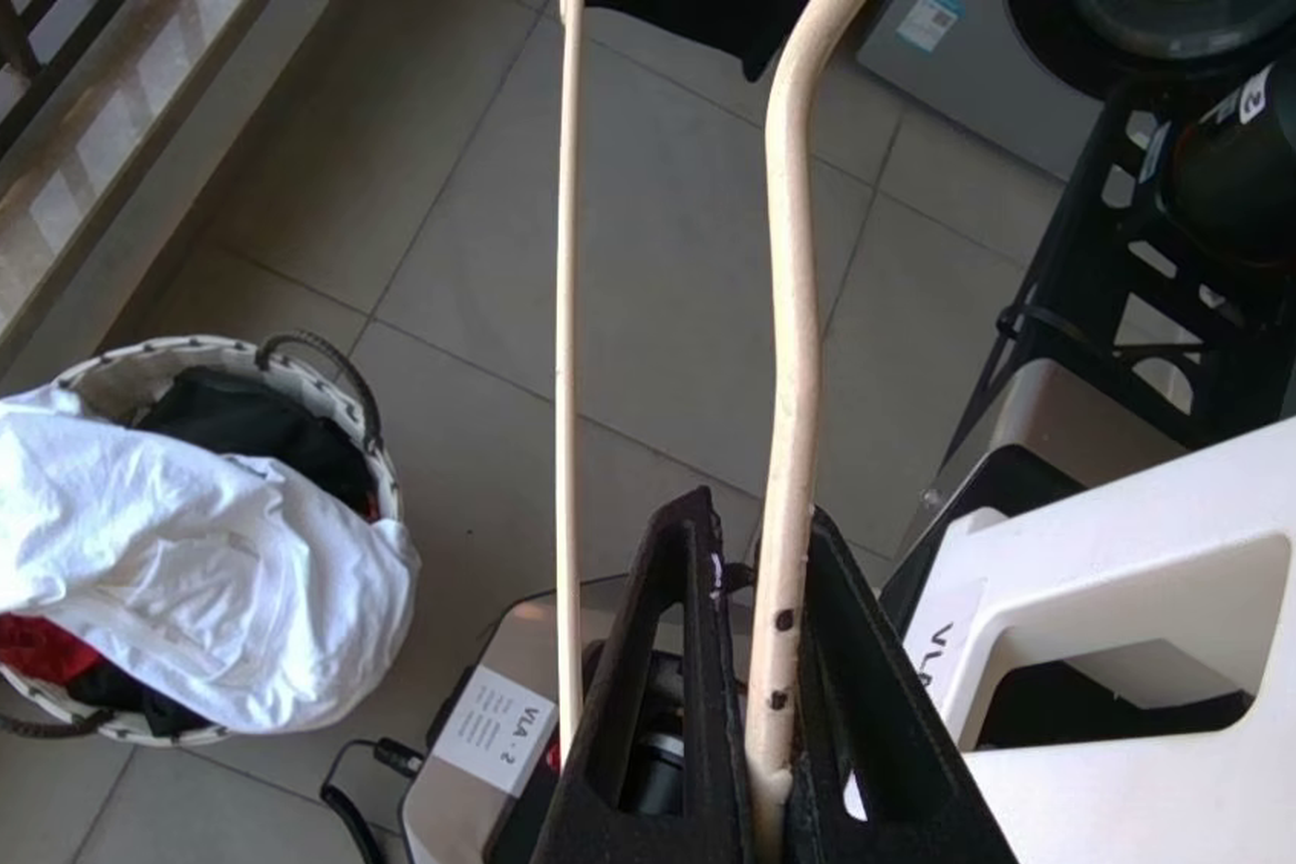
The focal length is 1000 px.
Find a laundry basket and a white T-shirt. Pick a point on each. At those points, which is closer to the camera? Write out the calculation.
Laundry basket: at (341, 398), depth ≈ 91.9 cm
White T-shirt: at (144, 558), depth ≈ 78.8 cm
Depths: 78.8 < 91.9
Closer to the camera: white T-shirt
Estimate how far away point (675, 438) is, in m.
1.413
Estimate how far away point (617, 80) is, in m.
1.524
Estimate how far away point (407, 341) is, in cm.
132.9
